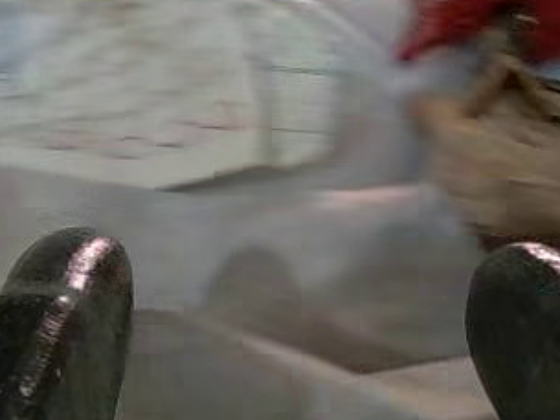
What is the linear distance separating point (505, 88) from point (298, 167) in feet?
0.229

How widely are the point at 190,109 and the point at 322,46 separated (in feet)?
0.118

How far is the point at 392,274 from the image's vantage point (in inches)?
5.79

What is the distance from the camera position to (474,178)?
0.157m

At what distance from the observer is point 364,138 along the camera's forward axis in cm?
20.9

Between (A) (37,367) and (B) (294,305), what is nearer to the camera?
(A) (37,367)

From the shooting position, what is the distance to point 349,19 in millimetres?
267

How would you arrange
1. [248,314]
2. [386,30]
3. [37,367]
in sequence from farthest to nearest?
1. [386,30]
2. [248,314]
3. [37,367]

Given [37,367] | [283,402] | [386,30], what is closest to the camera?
[37,367]

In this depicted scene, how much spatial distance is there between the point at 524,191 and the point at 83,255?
0.096 metres

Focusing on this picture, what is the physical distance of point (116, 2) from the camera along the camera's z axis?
192 mm

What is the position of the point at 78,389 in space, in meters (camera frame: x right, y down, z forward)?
(-0.020, 0.018, 0.073)

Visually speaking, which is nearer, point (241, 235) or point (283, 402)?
point (283, 402)

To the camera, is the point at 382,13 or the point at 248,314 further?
the point at 382,13

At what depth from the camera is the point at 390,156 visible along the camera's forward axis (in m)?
0.202

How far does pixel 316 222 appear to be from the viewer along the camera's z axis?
161 mm

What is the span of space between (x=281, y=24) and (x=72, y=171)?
6.2 cm

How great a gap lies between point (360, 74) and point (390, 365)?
0.126 m

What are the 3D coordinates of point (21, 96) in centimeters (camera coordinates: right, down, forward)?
(-7.1, -3.1, 20.2)

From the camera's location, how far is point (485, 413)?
0.373ft

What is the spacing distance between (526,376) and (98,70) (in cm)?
14.6

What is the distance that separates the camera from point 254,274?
6.00 inches

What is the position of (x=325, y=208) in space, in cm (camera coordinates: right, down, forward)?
(1.0, 0.0, 16.3)
